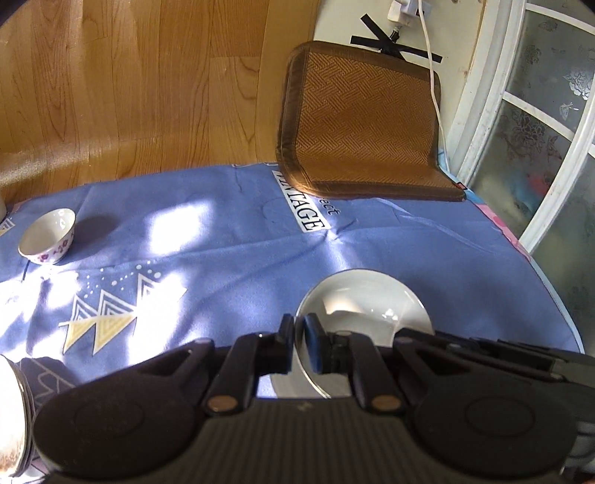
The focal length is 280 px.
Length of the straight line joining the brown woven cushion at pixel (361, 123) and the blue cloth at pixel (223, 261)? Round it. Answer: approximately 16 in
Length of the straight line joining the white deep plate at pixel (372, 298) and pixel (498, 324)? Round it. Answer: approximately 9 in
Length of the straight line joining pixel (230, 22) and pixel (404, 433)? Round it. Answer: approximately 21 in
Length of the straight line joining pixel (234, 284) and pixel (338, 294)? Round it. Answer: approximately 5 in
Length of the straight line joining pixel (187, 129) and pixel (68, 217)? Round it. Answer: approximately 11 in
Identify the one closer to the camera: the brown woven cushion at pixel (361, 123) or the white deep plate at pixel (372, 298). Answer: the white deep plate
